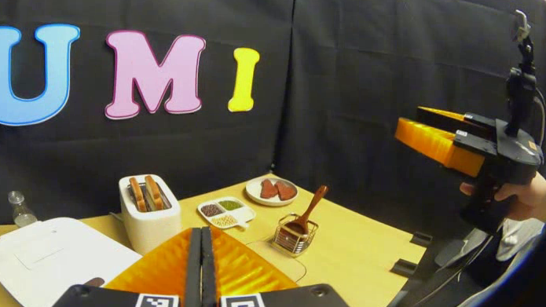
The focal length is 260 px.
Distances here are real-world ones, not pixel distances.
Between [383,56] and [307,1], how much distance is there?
0.536 metres

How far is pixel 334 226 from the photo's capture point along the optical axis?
87.0cm

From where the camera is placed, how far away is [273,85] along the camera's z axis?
3.806 feet

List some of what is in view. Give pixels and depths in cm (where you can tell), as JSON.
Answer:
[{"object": "small bottle", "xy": [21, 209]}, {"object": "wooden spoon", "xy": [309, 206], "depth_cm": 64.3}, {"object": "white rice cooker", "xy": [50, 257]}, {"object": "plate", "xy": [272, 190], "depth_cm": 98.0}, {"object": "wire chopstick holder", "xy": [293, 235]}, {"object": "white toaster", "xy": [148, 210], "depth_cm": 54.6}]

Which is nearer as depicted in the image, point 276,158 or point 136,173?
point 136,173

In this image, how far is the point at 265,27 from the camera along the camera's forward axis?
3.289 ft

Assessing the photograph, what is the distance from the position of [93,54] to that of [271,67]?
0.788 meters

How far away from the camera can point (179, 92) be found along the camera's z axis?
30.28 inches

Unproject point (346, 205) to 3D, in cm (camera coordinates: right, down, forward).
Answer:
(44.8, 35.0, 142.3)

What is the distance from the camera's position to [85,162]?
1.966ft

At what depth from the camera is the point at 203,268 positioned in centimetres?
9.6

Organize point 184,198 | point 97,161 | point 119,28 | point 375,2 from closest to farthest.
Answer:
point 119,28, point 97,161, point 184,198, point 375,2

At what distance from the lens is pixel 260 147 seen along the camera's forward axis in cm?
122.2

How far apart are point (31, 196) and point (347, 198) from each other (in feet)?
4.769

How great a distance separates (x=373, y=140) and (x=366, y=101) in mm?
274

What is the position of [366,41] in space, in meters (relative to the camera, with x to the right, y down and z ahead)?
(0.541, -0.623, 1.156)

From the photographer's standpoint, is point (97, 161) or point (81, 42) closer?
point (81, 42)

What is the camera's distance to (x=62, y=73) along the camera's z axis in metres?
0.456
